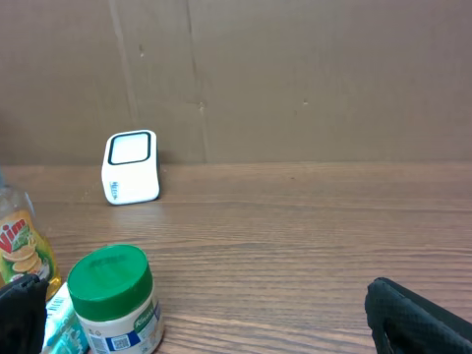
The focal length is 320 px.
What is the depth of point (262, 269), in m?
0.362
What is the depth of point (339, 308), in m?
0.305
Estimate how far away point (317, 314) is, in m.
0.302
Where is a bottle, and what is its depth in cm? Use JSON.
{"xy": [11, 247], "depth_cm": 30.8}
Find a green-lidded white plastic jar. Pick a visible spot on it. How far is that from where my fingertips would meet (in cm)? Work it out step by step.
Where the fingertips would meet: pixel (213, 293), depth ≈ 9.5 cm
Green-lidded white plastic jar: pixel (111, 281), depth ≈ 25.0 cm
Forward = object depth - fingertip depth = 25.0 - 9.5 = 15.5 cm
Right of the fingertips ≈ -8.1 cm
Down from the fingertips ≈ 4.8 cm
Total distance = √(forward² + right² + down²) = √(15.5² + (-8.1)² + 4.8²) = 18.1 cm
